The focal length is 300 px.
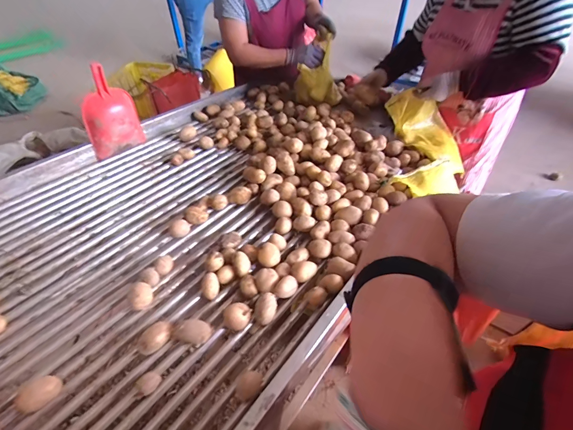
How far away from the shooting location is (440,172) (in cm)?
95.7

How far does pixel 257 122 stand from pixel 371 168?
18.82 inches

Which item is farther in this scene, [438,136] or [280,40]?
[280,40]

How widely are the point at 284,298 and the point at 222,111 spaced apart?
0.87m

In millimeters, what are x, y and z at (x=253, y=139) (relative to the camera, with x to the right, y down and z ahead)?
(-122, -276, 1114)

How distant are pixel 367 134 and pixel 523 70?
46.9 cm

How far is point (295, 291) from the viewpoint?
0.69m

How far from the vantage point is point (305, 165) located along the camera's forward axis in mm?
980

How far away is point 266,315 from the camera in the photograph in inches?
25.55

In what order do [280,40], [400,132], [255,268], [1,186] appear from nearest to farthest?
[255,268] → [1,186] → [400,132] → [280,40]

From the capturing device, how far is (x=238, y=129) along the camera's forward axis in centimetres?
117.1

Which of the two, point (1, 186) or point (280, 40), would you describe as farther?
point (280, 40)

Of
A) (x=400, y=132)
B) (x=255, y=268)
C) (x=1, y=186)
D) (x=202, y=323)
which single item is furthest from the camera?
(x=400, y=132)

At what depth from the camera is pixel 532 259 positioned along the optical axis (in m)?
0.23

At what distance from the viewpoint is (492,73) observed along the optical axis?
35.52 inches

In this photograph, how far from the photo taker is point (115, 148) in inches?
40.89

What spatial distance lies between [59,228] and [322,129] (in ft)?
2.73

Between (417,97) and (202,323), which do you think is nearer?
(202,323)

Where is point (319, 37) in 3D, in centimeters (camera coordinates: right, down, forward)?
(12.4, -67.3, 115.6)

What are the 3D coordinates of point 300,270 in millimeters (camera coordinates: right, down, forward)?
(35, 136, 751)

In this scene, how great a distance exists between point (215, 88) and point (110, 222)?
4.003 feet

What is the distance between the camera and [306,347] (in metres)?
0.58

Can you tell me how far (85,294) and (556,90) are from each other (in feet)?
8.38
